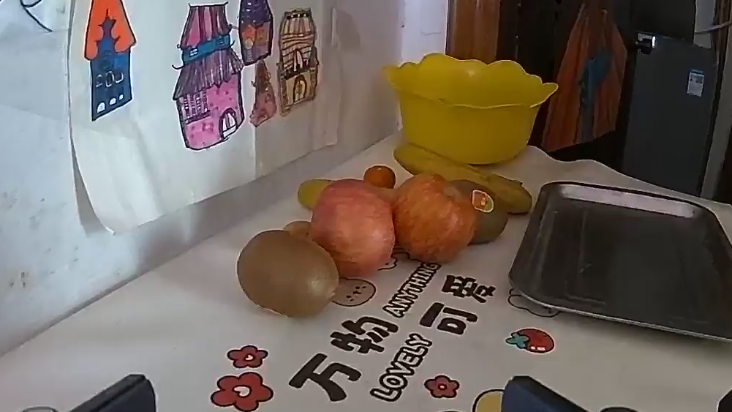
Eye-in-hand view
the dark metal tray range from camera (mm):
417
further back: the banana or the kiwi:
banana
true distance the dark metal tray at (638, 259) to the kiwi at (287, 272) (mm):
309
